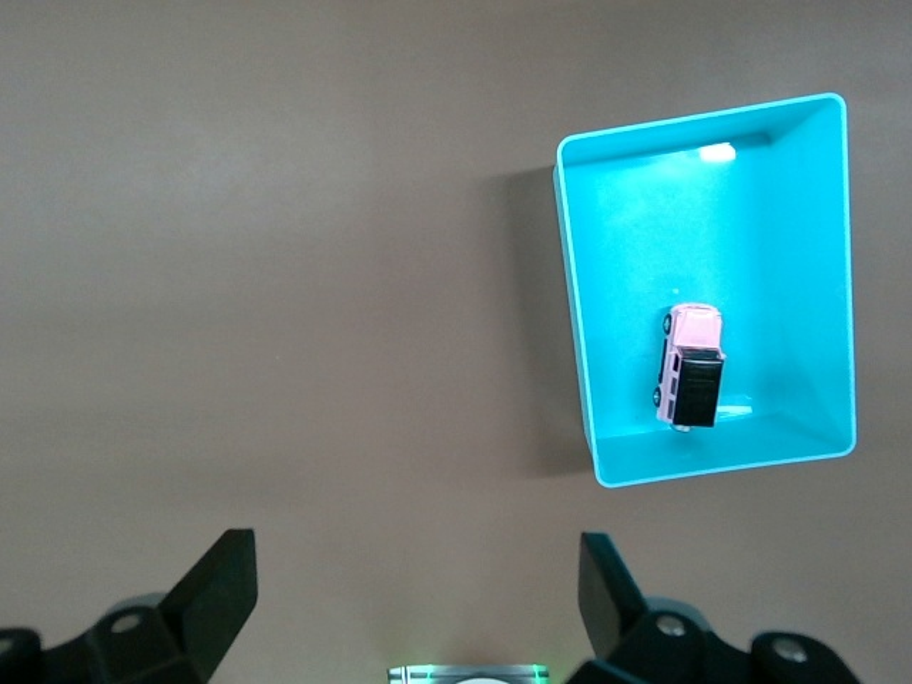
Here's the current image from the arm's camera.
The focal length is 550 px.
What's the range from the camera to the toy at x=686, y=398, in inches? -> 21.6 in
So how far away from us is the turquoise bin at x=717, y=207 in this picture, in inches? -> 22.1 in
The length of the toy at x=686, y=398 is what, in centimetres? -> 13.0 cm
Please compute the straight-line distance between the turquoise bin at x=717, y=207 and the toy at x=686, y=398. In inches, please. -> 7.8 in
